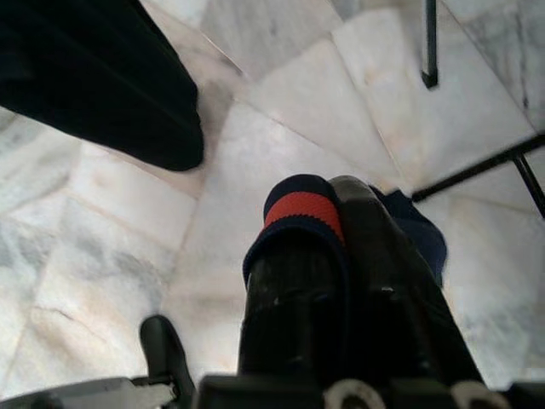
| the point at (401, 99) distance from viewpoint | 69.6 centimeters |
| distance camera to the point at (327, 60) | 72.5 centimeters |
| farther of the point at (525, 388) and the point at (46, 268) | The point at (46, 268) |
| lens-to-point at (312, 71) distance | 72.4 centimeters |
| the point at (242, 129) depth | 72.2 centimeters |
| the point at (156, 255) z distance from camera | 69.8 centimeters |
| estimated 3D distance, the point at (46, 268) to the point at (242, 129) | 50.5 centimeters |
